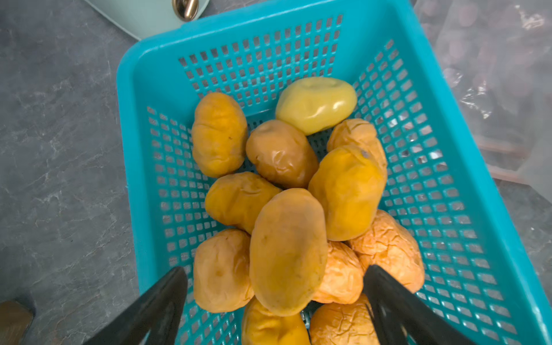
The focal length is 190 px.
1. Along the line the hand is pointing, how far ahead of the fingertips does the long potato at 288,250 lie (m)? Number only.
0.032
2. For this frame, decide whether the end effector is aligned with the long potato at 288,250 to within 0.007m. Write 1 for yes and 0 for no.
0
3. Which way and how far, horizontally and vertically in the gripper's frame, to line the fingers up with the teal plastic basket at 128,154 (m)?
left 0.117, up 0.031
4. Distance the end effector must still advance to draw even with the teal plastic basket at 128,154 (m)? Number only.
0.083
